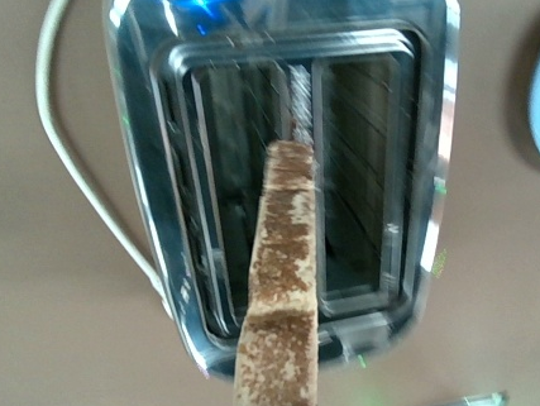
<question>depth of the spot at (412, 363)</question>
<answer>About 57.7 cm</answer>
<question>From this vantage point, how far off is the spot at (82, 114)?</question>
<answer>About 38.8 cm</answer>
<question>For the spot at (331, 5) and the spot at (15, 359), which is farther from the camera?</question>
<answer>The spot at (15, 359)</answer>
